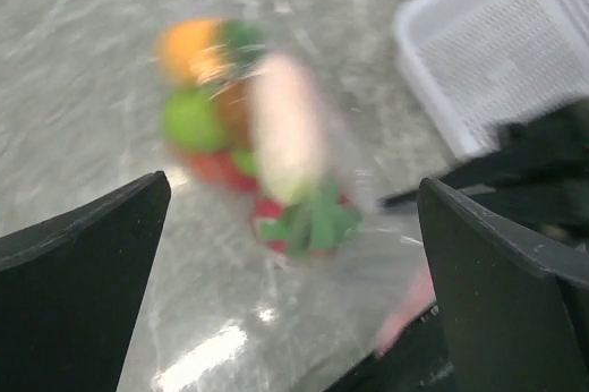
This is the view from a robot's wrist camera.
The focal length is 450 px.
Would a gripper starting at the left edge of the image have more or less risk of hitting the green ball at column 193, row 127 than one at the right edge?
more
If the image is split into two equal columns numbered 0 and 1 from the right, which holds the green ball, column 1 or column 0?
column 1
